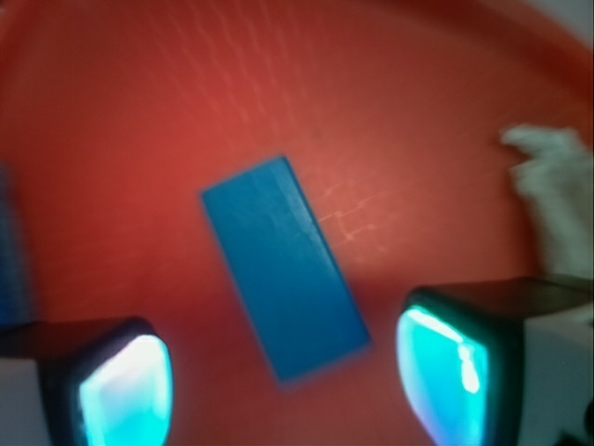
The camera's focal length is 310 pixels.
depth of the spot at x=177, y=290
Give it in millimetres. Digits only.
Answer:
100
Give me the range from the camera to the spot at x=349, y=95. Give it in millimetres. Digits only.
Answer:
102
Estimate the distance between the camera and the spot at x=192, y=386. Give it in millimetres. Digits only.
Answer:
99
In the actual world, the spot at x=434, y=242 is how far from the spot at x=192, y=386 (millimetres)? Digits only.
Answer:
92
